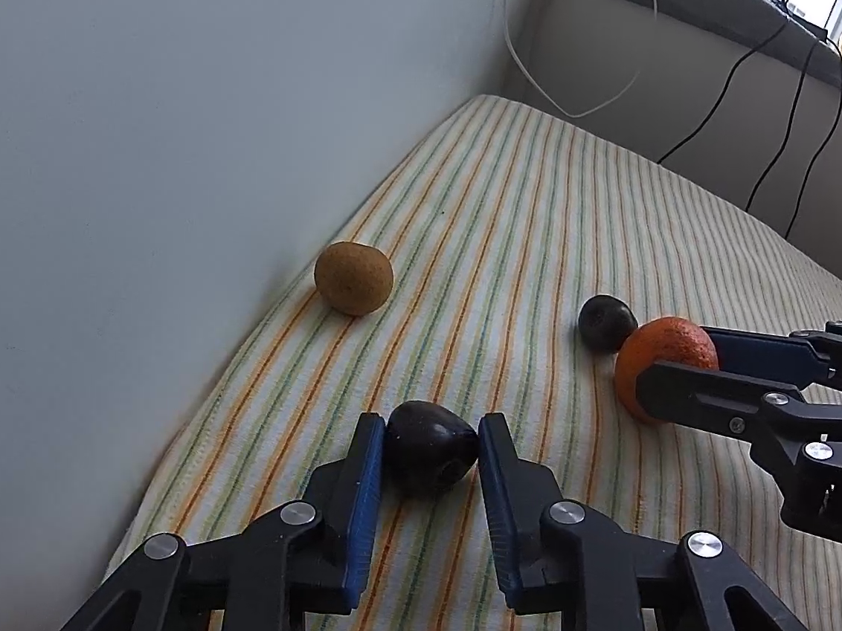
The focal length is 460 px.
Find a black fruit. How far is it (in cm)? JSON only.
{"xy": [431, 447], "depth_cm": 11.2}
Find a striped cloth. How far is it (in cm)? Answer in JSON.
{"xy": [513, 215], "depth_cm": 22.1}
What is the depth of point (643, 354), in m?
0.144
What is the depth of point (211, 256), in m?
0.107
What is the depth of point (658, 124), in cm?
42.8
